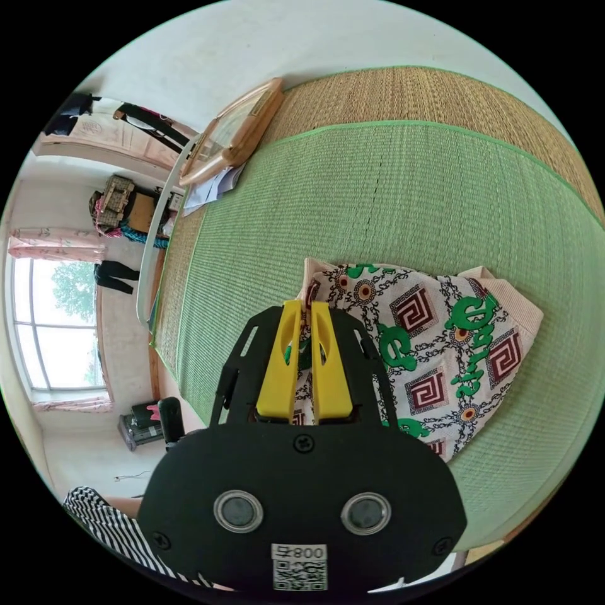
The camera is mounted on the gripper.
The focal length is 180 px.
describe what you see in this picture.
a black gripper with yellow fingers is at a patterned piece of fabric with green lettering on a woven mat, in a room with pale walls and a bright window.
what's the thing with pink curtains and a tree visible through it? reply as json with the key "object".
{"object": "window"}
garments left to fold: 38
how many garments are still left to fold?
there are 38 garments left to fold.
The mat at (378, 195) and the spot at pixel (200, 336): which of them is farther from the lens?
Of the mat at (378, 195) and the spot at pixel (200, 336), the one farther from the camera is the spot at pixel (200, 336).
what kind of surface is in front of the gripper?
it's a green woven mat with a tan woven one showing at its edge.
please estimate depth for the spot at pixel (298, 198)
In this image, the depth of the spot at pixel (298, 198) is roughly 9.6 inches.
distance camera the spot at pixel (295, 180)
Looking through the camera, the spot at pixel (295, 180) is about 9.7 inches away.
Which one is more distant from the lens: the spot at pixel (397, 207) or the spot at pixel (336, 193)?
Comparing how far the spot at pixel (397, 207) and the spot at pixel (336, 193) are from the camera, the farther is the spot at pixel (336, 193).
